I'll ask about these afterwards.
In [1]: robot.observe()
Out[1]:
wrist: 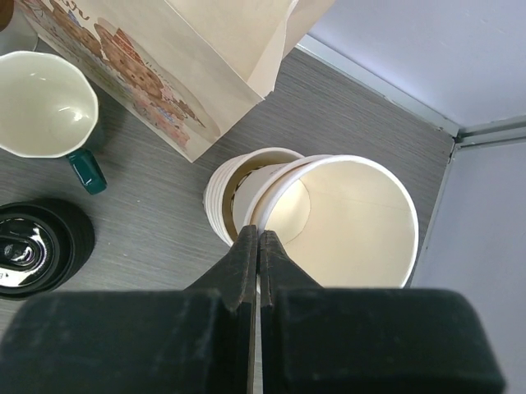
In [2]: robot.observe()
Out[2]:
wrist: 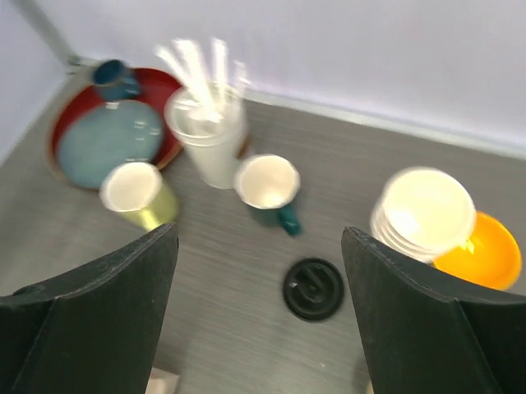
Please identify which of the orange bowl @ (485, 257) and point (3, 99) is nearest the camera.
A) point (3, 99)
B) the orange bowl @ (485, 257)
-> B
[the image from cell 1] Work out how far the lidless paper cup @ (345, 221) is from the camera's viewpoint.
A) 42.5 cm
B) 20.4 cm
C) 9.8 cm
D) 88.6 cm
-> B
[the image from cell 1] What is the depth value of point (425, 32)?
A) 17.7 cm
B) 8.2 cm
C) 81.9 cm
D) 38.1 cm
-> D
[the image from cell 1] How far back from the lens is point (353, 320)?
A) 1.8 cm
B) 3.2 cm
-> B
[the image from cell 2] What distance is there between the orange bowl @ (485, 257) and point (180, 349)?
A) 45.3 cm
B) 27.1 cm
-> A
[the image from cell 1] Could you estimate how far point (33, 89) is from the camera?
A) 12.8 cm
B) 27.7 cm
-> B
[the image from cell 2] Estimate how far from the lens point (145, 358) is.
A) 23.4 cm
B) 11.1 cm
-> B
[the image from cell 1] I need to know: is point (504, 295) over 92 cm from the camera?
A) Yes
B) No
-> B
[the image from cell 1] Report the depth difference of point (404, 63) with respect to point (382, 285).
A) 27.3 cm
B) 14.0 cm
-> A
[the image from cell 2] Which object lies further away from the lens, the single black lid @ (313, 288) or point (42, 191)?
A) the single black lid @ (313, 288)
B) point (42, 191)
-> B
